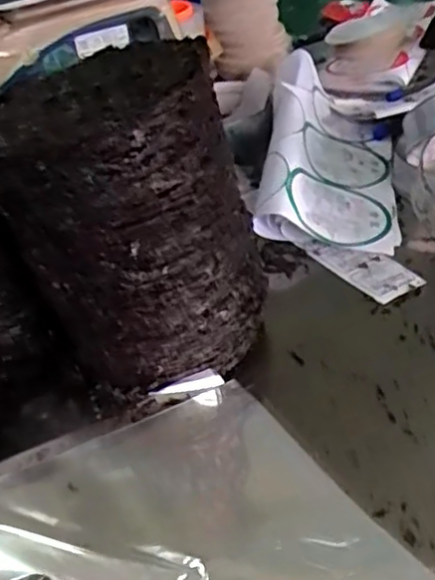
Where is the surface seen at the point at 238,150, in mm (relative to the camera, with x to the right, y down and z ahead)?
(34, -223, 1081)

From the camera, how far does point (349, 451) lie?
560 mm

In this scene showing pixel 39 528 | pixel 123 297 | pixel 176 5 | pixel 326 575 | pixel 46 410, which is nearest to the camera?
pixel 326 575

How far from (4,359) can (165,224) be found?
0.968 ft

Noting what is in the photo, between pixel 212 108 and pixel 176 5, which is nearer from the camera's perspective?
pixel 212 108

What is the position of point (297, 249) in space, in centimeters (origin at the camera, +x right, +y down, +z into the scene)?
(10.2, -5.1, 84.2)

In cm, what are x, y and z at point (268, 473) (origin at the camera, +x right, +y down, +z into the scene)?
(4.2, 15.3, 52.9)

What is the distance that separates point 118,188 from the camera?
501 mm

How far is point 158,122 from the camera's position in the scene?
49.9 cm

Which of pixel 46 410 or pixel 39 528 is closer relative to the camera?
pixel 39 528

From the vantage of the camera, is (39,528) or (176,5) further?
(176,5)

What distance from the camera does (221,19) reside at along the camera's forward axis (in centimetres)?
124.8

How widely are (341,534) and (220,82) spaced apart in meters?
0.976

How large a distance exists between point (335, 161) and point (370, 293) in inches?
13.00

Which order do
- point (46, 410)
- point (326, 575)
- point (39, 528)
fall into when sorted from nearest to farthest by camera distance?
point (326, 575)
point (39, 528)
point (46, 410)

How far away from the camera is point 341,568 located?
1.456ft

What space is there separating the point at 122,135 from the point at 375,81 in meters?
0.910

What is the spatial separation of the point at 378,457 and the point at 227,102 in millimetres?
850

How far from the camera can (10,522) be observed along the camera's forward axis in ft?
1.690

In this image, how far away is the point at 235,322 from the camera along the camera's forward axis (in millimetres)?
621

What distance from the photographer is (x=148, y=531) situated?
0.487 meters

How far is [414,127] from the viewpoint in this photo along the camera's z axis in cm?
89.3

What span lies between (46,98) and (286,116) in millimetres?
492
